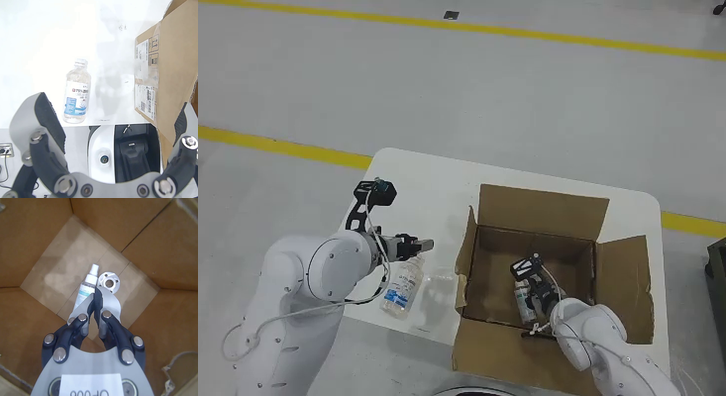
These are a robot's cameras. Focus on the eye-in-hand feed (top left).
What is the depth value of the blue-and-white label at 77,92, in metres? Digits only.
0.353
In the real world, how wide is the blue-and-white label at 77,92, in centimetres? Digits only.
5.9
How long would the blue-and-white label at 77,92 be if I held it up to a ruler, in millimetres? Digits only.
89
